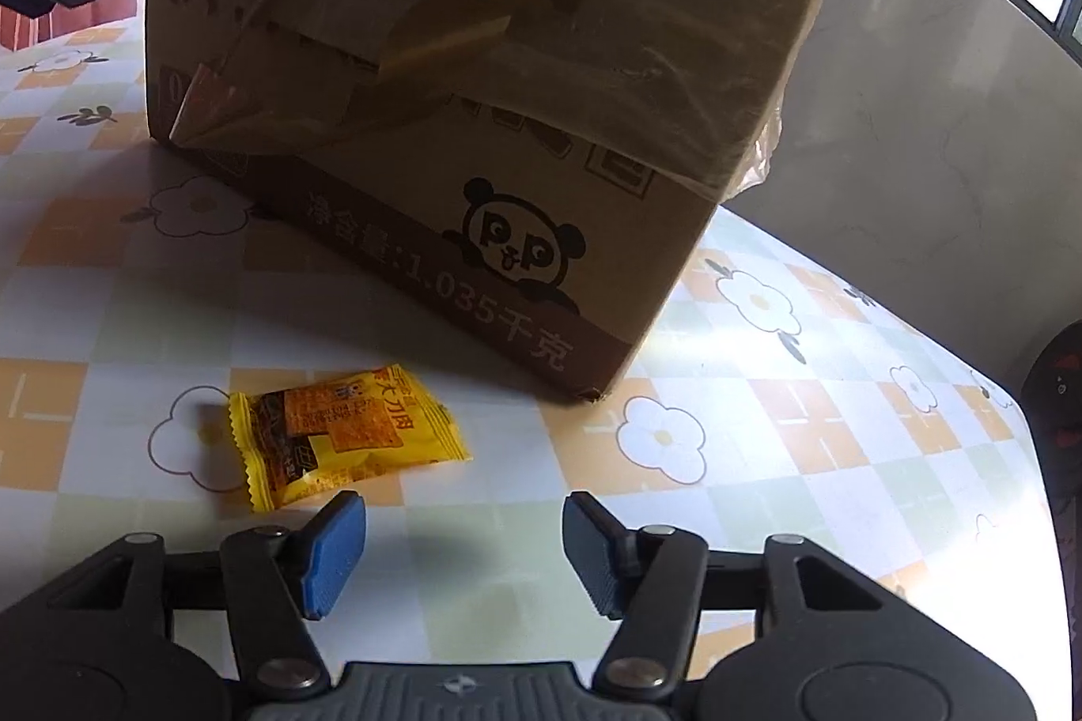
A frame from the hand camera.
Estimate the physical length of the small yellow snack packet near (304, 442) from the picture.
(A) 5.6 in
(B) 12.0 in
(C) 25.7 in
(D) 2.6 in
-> (D)
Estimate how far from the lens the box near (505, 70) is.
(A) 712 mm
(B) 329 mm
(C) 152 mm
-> (C)
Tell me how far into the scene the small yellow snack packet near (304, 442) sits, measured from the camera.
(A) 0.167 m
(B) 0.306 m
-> (A)
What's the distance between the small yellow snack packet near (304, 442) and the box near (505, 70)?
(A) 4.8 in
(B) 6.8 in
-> (A)
